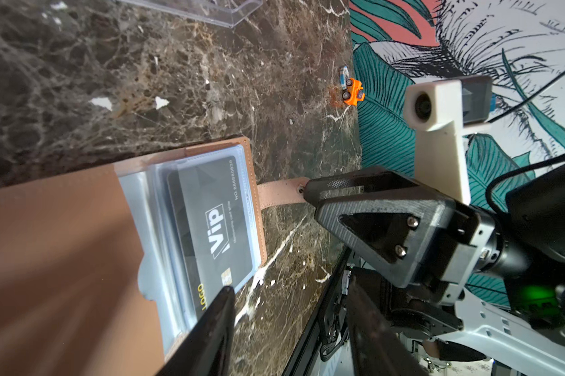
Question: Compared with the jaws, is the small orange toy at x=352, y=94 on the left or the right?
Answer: right

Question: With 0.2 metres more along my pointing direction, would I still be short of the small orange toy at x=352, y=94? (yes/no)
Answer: yes

